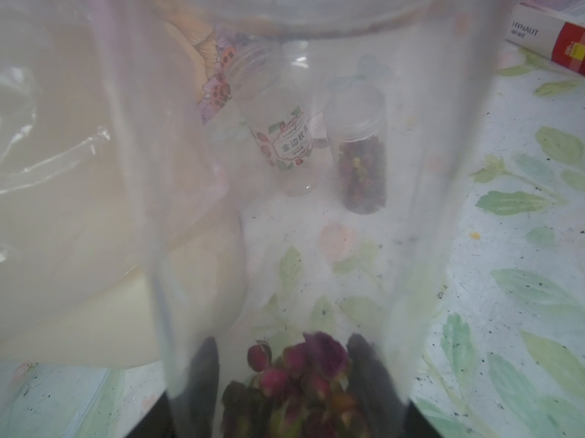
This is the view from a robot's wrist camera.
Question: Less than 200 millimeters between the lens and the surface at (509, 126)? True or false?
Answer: False

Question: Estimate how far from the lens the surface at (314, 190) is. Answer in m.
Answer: 0.323 meters

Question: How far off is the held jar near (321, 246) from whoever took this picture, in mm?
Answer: 290 millimeters

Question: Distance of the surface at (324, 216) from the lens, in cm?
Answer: 30.6 centimeters

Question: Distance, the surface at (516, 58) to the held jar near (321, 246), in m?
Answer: 0.361 meters

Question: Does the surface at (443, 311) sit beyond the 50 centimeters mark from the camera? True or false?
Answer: False

